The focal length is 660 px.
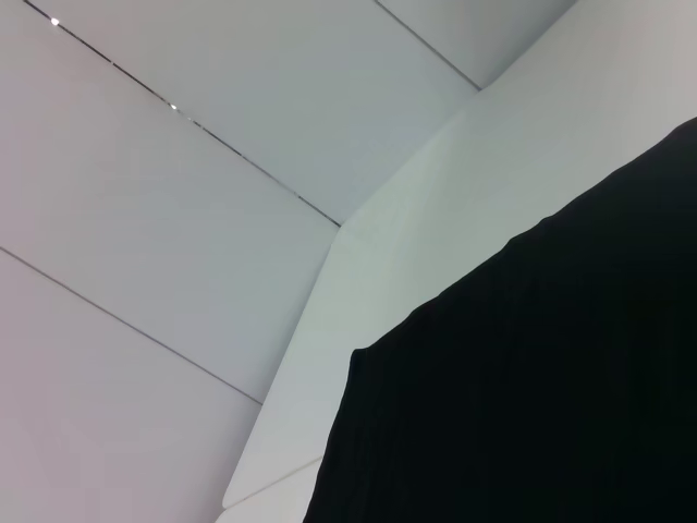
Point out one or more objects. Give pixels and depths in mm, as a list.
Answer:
- shirt [546, 393]: 436 mm
- pale panelled wall [197, 163]: 1184 mm

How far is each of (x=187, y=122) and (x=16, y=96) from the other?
277 millimetres

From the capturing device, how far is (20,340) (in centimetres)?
91.3

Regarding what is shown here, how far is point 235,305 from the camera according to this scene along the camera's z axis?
111.3cm

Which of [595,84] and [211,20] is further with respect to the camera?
[211,20]

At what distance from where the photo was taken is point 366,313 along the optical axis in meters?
0.863

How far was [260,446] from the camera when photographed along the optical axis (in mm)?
925

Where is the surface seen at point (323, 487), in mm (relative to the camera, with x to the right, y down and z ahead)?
(-31, 220, 652)

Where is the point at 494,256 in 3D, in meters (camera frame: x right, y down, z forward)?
(0.131, -0.007, 0.620)

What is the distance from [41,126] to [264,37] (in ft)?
1.251

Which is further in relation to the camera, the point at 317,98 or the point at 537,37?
the point at 317,98

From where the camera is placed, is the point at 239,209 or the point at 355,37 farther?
the point at 239,209

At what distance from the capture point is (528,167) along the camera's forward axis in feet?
2.252

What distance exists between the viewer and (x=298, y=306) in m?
1.179

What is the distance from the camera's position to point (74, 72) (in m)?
1.130

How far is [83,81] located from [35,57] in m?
0.080

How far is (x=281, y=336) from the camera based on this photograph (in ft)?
3.730

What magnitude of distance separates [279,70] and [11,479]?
2.322 ft
